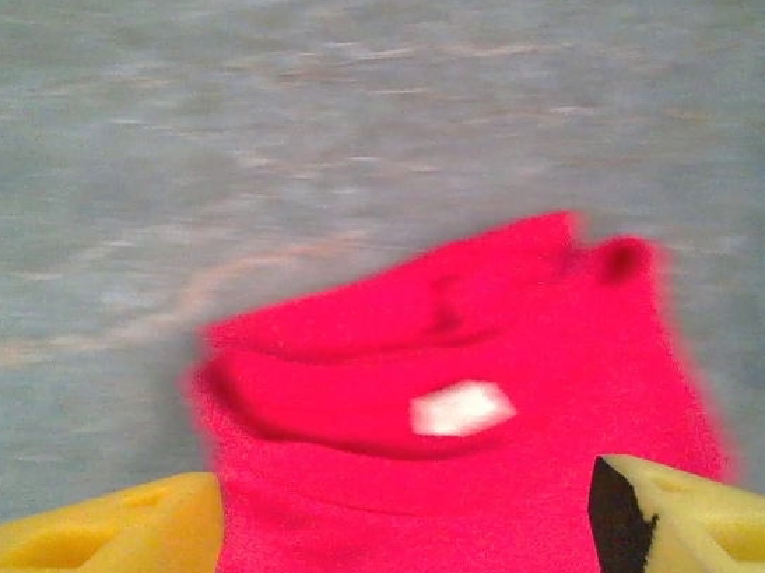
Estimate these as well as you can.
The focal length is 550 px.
Is the width of the small white tag smaller than 0.35 in? Answer yes or no.
Answer: no
Which way does the small white tag have to go in the picture to reach the red fabric located at (358, 517)? Up or down?
Answer: down
